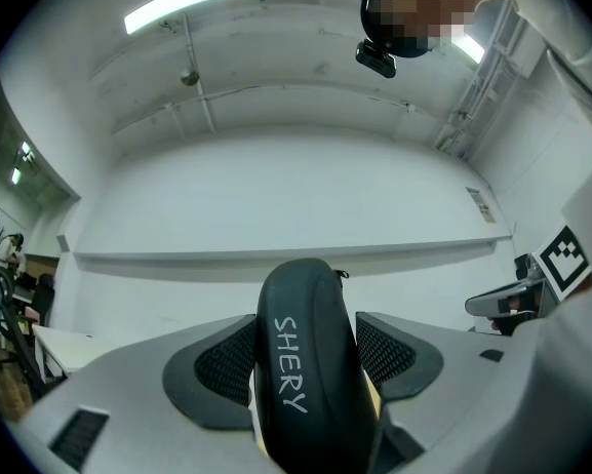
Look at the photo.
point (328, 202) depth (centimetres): 106
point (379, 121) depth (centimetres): 154
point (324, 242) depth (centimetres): 91
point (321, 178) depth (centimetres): 119
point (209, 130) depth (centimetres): 164
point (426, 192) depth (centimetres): 117
